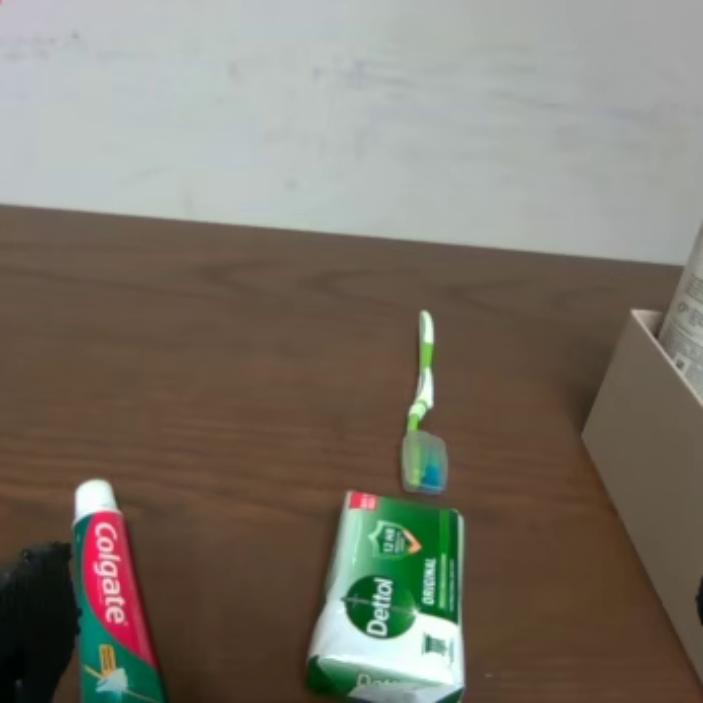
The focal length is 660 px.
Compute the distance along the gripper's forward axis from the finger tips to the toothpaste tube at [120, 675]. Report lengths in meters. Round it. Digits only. 0.08
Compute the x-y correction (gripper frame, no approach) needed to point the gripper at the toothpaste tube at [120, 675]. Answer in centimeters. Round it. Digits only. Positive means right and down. (-9, 13)
